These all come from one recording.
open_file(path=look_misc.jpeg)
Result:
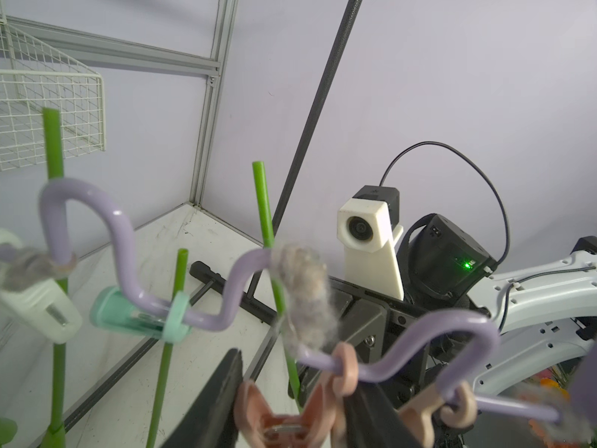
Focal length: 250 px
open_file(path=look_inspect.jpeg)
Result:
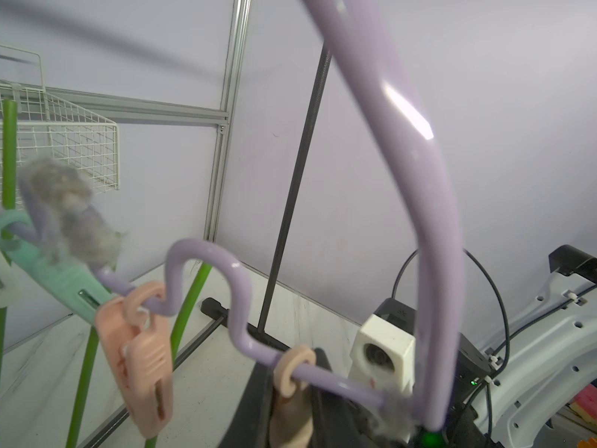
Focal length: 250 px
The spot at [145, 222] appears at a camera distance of 623mm.
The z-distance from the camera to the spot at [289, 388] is 71mm.
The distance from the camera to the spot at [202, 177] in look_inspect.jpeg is 762mm.
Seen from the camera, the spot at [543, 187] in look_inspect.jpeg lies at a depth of 535mm.
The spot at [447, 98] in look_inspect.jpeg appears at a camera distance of 549mm.
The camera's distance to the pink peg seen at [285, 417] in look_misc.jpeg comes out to 81mm.
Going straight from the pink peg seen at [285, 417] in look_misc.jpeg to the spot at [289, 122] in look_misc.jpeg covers 670mm.
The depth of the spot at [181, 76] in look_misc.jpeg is 586mm.
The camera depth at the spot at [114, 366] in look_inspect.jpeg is 91mm.
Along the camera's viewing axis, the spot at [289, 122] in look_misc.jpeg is 673mm out.
